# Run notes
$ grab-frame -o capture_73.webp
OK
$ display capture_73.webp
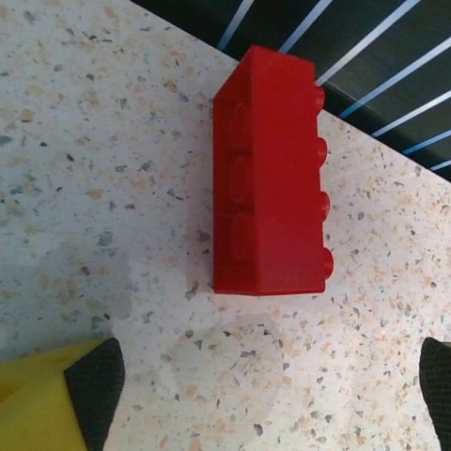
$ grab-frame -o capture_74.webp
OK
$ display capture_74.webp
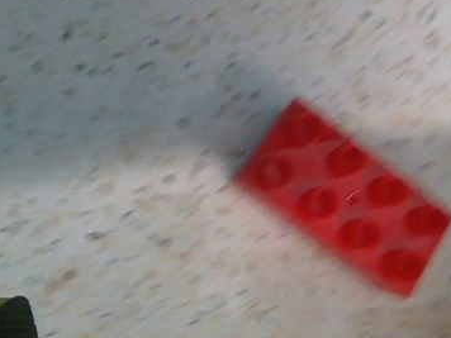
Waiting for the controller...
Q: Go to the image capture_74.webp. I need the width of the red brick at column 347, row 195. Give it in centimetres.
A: About 3.2 centimetres
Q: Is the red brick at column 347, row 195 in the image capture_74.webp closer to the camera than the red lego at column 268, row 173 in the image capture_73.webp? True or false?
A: False
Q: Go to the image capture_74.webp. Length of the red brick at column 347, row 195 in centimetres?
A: About 6.3 centimetres
